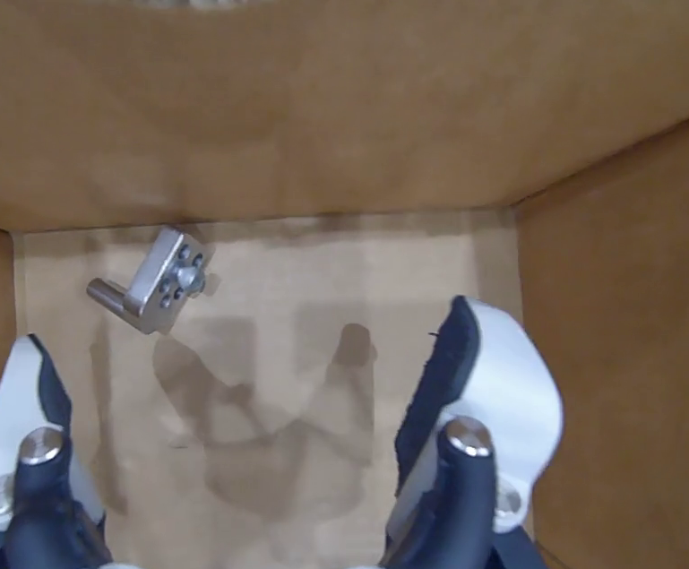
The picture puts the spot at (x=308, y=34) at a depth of 6.8 centimeters.
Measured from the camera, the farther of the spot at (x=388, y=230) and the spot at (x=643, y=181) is the spot at (x=388, y=230).
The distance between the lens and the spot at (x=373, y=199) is 16.2 centimeters.
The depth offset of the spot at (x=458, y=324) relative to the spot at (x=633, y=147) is -3.1 centimeters.
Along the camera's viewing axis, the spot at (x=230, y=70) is 7.4 centimeters out.
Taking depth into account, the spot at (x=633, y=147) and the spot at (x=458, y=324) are 7.9 centimeters apart.
